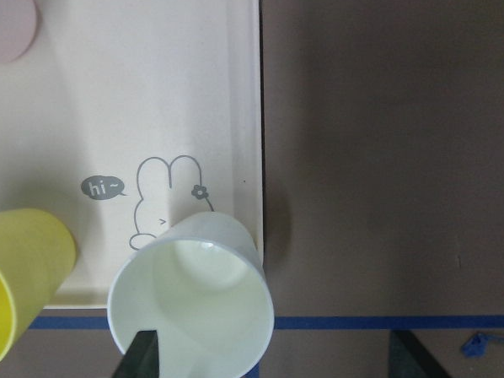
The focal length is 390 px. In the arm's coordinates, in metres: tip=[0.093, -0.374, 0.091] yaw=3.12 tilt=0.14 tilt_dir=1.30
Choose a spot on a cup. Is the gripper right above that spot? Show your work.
Cup: at (193, 286)
Spot straight below the gripper: (275, 314)
Error right in the picture ≈ -0.049 m
Error up in the picture ≈ -0.014 m (as if seen from straight overhead; perspective puts the point's pixel above the landing spot)
Picture right, in the arm's axes = (cos(yaw), sin(yaw)) = (cos(3.12), sin(3.12)) = (-1.000, 0.022)
Picture up, in the arm's axes = (-sin(yaw), cos(yaw)) = (-0.022, -1.000)
Move = error right × picture right + error up × picture up = -0.049 × (-1.000, 0.022) + (-0.014) × (-0.022, -1.000) = (0.049, 0.013) m
New position = tip + move = (0.093, -0.374) + (0.049, 0.013) = (0.142, -0.361) m
Length of the move = √(0.049² + 0.013²) = 0.051 m
Lined up (within 0.02 m)? 0.051 ≥ 0.02, so no
